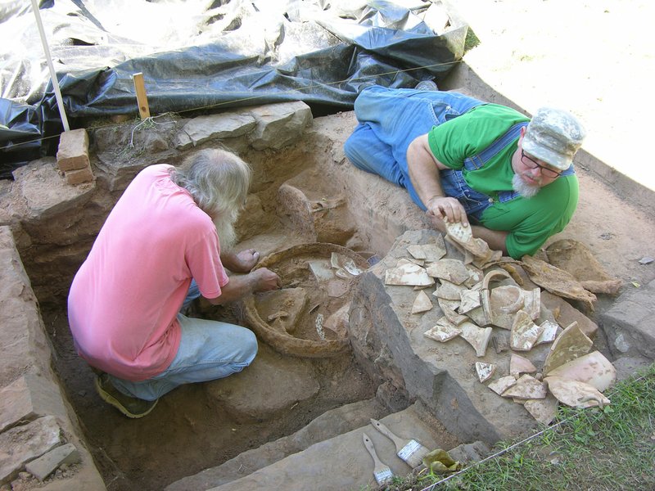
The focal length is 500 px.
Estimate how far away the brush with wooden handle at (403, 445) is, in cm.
224.0
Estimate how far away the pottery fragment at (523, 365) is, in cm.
236.7
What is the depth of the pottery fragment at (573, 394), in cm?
222.9
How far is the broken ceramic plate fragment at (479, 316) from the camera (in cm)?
256.1
